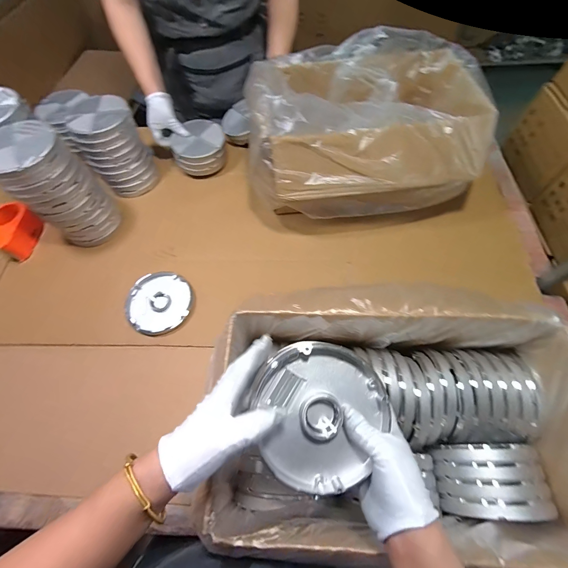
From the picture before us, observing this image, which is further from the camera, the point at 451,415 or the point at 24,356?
the point at 24,356

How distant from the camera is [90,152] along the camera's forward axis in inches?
25.55

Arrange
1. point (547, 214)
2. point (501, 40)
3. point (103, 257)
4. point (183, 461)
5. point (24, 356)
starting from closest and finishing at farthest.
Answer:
point (183, 461) → point (24, 356) → point (103, 257) → point (547, 214) → point (501, 40)

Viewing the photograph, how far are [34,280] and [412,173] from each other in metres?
0.844

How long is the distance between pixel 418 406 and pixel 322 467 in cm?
18.9

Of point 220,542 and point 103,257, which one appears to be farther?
point 103,257

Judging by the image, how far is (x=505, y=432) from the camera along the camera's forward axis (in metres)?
0.416

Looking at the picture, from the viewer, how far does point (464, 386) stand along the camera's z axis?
1.387 feet

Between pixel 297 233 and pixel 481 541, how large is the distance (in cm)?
58.8

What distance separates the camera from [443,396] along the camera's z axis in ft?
1.372

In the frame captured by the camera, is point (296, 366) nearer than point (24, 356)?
Yes

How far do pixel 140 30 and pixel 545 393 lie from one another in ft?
3.424

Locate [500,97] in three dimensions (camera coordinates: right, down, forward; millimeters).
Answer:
(1265, -1089, 1723)

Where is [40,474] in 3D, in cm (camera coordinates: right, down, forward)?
(-50.6, 39.5, 61.3)

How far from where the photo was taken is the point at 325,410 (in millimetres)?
311

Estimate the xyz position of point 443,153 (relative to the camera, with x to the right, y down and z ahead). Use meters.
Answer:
(0.300, -0.246, 0.556)

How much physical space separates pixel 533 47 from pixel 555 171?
52.33 inches

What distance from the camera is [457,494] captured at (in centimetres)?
39.7

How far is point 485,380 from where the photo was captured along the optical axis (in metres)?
0.427

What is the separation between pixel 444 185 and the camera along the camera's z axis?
608mm

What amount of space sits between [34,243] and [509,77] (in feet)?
7.701

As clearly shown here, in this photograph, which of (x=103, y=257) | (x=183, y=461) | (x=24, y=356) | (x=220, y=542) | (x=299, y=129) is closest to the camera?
(x=183, y=461)

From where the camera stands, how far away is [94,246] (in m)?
0.687
